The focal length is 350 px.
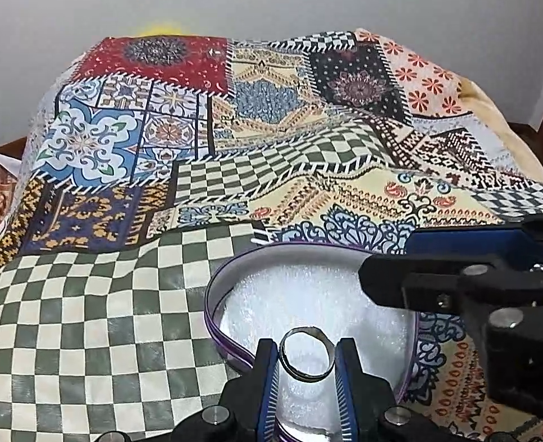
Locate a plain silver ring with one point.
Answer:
(305, 331)

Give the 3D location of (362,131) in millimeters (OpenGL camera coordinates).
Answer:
(89, 91, -330)

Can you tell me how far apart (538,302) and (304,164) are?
0.759ft

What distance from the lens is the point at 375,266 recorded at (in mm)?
114

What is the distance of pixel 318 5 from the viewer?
1133mm

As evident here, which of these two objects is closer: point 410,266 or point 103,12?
point 410,266

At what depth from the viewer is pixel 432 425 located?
0.213 feet

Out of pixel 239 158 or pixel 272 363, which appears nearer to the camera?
pixel 272 363

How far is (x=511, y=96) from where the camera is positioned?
5.110ft

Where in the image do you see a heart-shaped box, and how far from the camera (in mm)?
(218, 294), 156 mm

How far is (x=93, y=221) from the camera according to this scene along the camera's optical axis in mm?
244

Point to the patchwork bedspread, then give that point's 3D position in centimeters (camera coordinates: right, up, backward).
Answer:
(83, 351), at (-9.9, -6.3, -15.1)

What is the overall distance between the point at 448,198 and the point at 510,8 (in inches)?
68.29

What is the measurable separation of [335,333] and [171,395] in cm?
8.5

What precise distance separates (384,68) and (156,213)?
19.54 inches

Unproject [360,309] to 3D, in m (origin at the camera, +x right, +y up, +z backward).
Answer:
(0.042, -0.041, -0.154)

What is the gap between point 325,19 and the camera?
117.9 cm

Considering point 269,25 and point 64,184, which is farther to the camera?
point 269,25

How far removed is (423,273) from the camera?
0.321 feet

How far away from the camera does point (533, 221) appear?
99 millimetres
